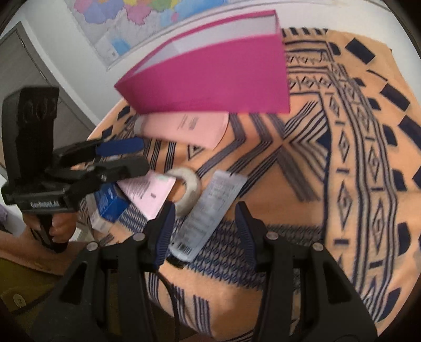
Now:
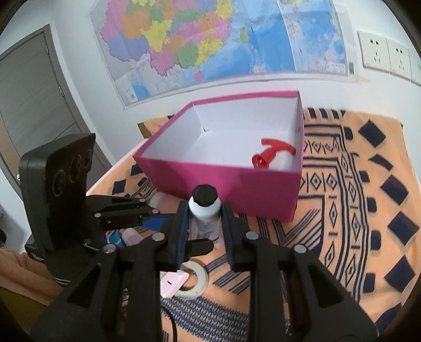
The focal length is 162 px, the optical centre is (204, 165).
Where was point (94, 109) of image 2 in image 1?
[78, 82]
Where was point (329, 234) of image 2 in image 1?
[336, 123]
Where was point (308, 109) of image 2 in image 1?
[289, 29]
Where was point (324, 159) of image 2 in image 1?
[313, 67]
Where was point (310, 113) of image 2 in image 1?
[291, 32]
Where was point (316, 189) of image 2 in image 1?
[309, 87]
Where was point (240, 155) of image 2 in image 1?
hidden
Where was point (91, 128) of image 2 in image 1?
[78, 102]
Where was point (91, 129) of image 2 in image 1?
[78, 103]
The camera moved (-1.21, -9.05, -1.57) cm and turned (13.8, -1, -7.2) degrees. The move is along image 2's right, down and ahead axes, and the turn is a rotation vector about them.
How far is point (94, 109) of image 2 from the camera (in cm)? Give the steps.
In image 1: (78, 82)
Lens distortion: too large to triangulate
Depth ≈ 97.8 cm
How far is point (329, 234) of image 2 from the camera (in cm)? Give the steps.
In image 1: (336, 123)
Lens distortion: too large to triangulate
Depth ≈ 15.7 cm
